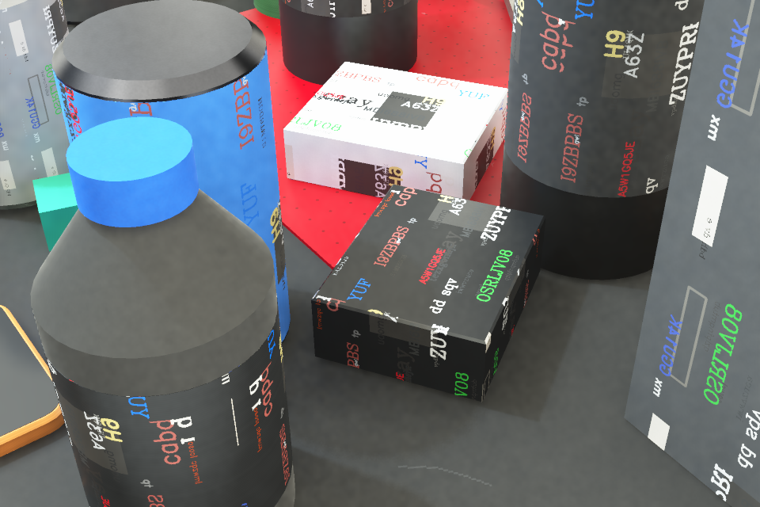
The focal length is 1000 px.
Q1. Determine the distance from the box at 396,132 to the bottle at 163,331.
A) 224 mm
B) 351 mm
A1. A

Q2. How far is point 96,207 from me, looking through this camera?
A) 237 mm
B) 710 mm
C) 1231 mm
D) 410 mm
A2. A

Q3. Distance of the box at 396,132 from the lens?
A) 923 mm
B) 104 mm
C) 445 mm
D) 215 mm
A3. C

